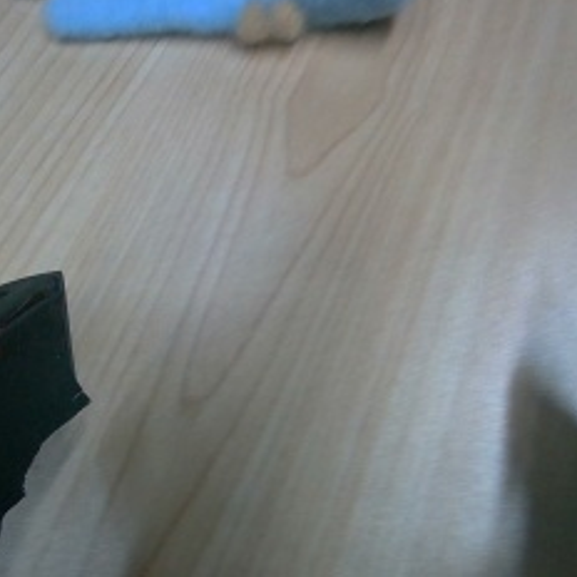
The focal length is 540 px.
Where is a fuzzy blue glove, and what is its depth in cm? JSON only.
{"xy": [98, 11], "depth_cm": 15.4}
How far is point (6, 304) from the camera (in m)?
0.073
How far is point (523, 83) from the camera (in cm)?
13.9
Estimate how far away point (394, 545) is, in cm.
9.2
